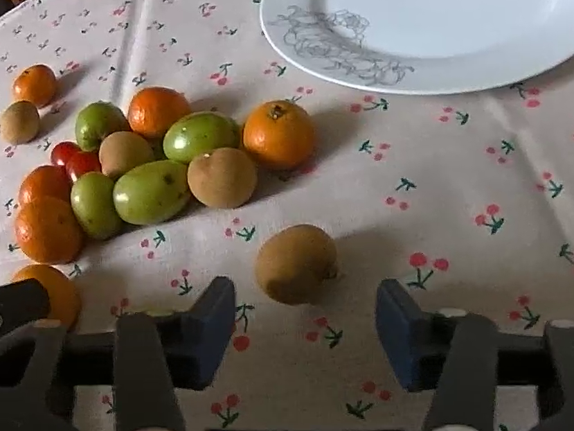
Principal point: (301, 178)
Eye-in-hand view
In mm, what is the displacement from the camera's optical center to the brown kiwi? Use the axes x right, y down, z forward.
[-2, 33, 173]
